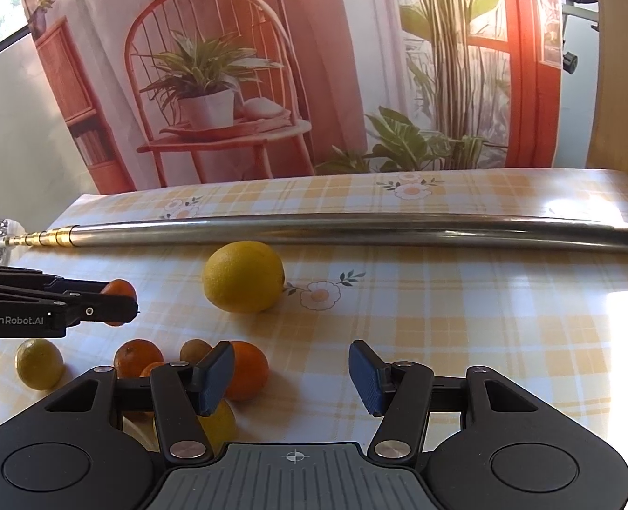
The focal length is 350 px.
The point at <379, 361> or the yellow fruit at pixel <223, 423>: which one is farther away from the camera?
the yellow fruit at pixel <223, 423>

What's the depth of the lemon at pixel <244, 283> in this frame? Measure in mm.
231 mm

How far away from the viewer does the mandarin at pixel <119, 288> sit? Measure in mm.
217 mm

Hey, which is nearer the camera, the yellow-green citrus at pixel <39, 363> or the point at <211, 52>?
the yellow-green citrus at pixel <39, 363>

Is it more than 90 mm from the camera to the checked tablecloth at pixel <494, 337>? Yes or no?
yes

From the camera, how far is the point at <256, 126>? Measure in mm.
689 mm

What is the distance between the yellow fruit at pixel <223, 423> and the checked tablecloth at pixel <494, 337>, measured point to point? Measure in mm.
174 mm

